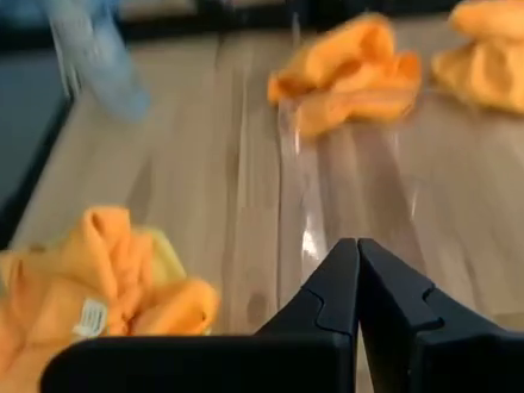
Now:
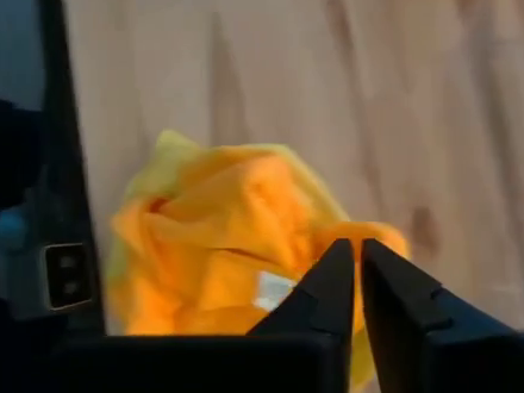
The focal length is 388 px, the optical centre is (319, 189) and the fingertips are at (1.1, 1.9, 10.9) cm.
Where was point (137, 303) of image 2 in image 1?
out of view
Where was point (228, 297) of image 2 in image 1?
[55, 326]
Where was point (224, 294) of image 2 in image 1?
[53, 324]
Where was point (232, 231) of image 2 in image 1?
[72, 259]
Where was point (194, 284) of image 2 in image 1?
[33, 316]
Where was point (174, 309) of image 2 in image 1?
[13, 343]
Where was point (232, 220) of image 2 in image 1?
[73, 249]
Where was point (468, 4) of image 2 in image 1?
[326, 159]
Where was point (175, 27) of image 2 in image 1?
[123, 157]
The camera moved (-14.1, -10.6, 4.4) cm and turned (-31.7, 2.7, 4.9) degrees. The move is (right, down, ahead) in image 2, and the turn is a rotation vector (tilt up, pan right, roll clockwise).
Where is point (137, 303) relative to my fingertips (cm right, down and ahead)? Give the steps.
Match in image 1: out of view, so can't triangulate
Depth: about 24.2 cm
Right of the camera = (x - centre x) * depth / focal length = (137 - 319) * 24.2 / 388 = -11.4 cm
Down from the camera = (y - centre y) * depth / focal length = (303 - 189) * 24.2 / 388 = 7.1 cm
Offset = (right, down, depth) - fingertips = (-11.4, 7.1, 24.2) - (1.1, 1.9, 10.9) = (-12.5, 5.2, 13.3) cm
Is that point where the fingertips would close? no
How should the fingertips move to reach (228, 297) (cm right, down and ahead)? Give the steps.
Match in image 1: (55, 326)
Lens distortion: small
Without the rotation = (55, 326) rotated by (31.7, -2.7, -4.9) degrees = (45, 128)
Parallax in x = 45 - 228 = -183 px
Pixels from centre = 45 - 319 = -274 px
Depth = (focal length * move right - pixels from centre * move ahead) / parallax = (388 * (-14.1) - (-274) * 4.4) / (-183) = (-5470.8 - (-1205.6)) / (-183) = -4265.2 / (-183) = 23.3 cm
Right of the camera = (x - centre x) * depth / focal length = (228 - 319) * 23.3 / 388 = -5.5 cm
Down from the camera = (y - centre y) * depth / focal length = (297 - 189) * 23.3 / 388 = 6.5 cm
Offset = (right, down, depth) - fingertips = (-5.5, 6.5, 23.3) - (1.1, 1.9, 10.9) = (-6.6, 4.6, 12.4) cm
Is that point where the fingertips would close? no
